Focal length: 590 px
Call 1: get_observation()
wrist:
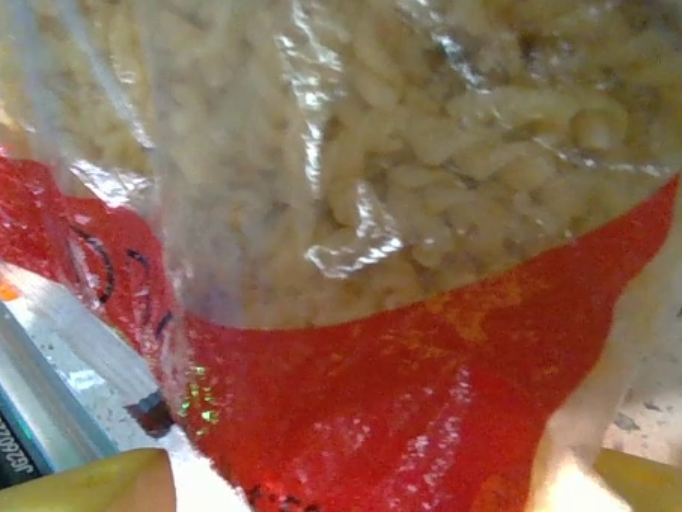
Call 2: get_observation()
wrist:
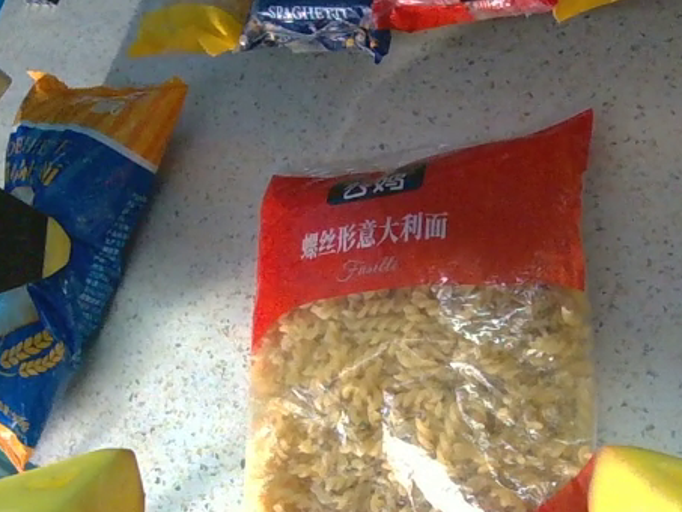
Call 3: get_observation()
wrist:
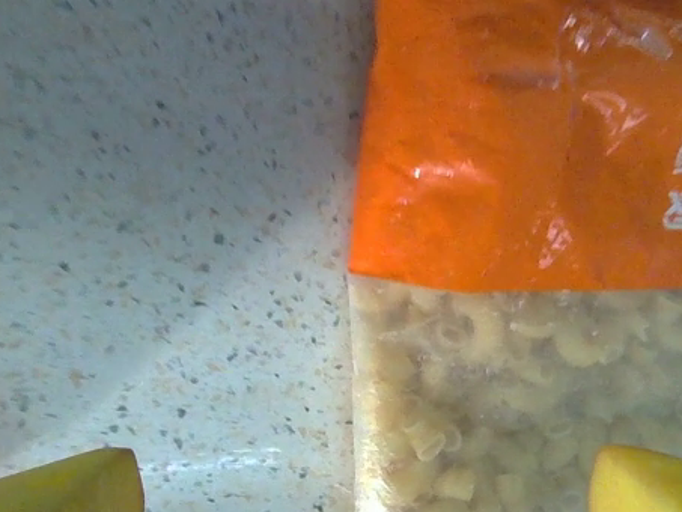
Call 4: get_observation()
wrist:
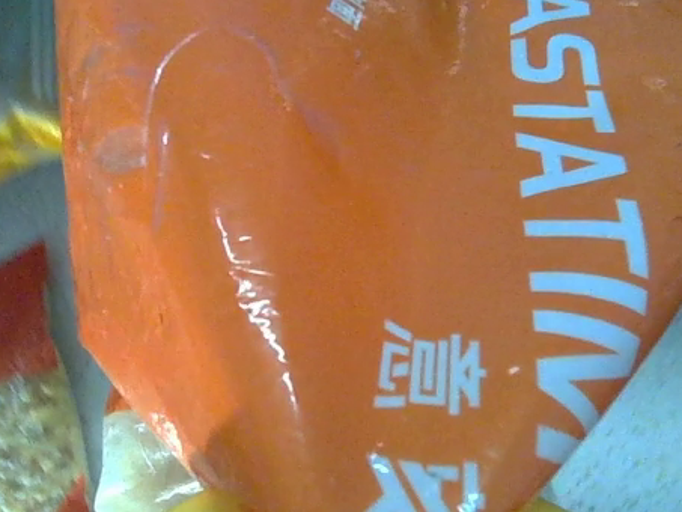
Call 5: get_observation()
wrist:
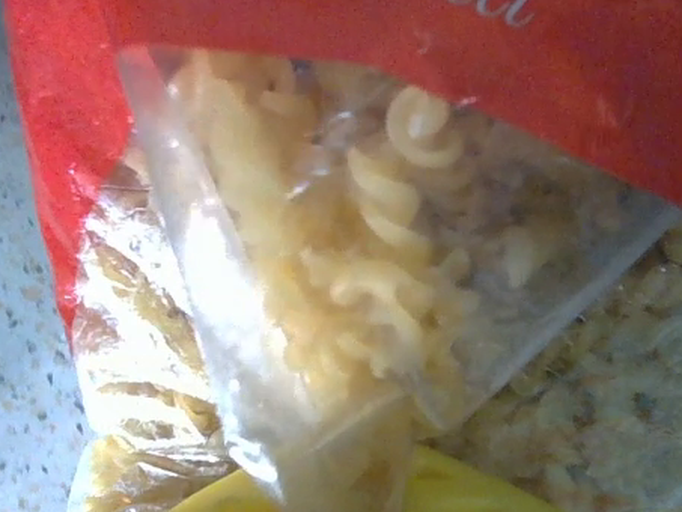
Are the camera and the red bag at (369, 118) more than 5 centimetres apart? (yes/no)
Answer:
yes
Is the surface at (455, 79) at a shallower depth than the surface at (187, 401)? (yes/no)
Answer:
yes
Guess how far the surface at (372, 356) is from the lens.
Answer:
7.6 centimetres
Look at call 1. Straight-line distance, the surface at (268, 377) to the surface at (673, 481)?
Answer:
5.4 centimetres
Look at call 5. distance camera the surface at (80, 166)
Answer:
9.5 centimetres
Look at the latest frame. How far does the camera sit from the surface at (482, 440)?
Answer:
9.3 centimetres
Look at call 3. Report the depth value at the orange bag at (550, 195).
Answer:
15.9 centimetres
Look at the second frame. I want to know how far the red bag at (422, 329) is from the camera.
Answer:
24.9 centimetres
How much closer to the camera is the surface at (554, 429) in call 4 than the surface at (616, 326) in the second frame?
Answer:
18.8 centimetres
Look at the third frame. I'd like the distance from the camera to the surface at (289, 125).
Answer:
18.8 centimetres
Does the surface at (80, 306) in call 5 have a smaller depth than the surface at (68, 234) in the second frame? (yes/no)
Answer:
yes
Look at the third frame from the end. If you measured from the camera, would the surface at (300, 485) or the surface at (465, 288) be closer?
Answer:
the surface at (465, 288)
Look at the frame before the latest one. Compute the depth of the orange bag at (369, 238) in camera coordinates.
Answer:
6.9 centimetres
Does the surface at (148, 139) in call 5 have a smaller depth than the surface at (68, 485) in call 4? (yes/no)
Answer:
yes
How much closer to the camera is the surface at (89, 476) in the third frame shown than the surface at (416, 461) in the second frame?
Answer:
15.9 centimetres
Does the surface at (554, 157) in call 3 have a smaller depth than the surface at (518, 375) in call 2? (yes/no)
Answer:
yes
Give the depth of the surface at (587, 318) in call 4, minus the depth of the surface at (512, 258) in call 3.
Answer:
-10.2 centimetres
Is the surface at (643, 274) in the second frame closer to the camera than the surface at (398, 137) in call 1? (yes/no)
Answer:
no
